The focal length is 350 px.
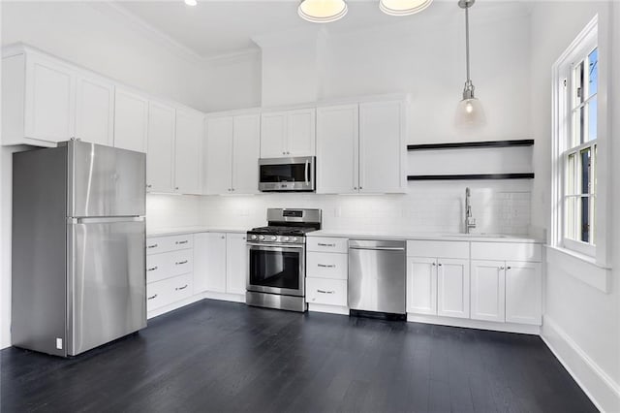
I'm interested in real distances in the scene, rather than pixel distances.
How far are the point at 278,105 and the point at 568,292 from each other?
364 centimetres

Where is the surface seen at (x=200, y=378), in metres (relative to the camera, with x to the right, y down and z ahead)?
(-0.77, 1.20, 2.43)

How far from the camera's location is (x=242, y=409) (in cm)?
205

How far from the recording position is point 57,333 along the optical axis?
2.74 m

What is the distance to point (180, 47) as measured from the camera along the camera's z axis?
16.0ft

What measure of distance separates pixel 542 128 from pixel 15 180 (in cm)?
483

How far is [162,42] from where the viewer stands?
4.61m

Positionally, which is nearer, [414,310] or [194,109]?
[414,310]

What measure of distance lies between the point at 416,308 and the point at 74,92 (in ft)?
12.5

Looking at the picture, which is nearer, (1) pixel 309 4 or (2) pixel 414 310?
(1) pixel 309 4

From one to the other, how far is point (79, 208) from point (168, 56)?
2875mm

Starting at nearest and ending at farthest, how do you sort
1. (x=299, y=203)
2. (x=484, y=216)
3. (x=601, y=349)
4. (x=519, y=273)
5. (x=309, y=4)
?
(x=601, y=349) < (x=309, y=4) < (x=519, y=273) < (x=484, y=216) < (x=299, y=203)

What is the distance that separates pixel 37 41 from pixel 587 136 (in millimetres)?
4676

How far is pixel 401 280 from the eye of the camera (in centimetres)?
364

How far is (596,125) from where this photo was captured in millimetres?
2350

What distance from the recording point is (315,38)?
4.43 meters

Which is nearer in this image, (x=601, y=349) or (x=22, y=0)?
(x=601, y=349)

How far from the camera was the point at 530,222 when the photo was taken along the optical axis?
3734 mm

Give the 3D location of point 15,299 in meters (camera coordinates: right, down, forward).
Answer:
(-2.49, 0.78, 2.95)

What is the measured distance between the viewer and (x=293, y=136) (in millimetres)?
4398

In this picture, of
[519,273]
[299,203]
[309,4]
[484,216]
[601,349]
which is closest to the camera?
[601,349]

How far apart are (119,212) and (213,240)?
1.55 meters

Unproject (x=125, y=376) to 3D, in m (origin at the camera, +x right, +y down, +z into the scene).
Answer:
(-1.30, 1.20, 2.45)
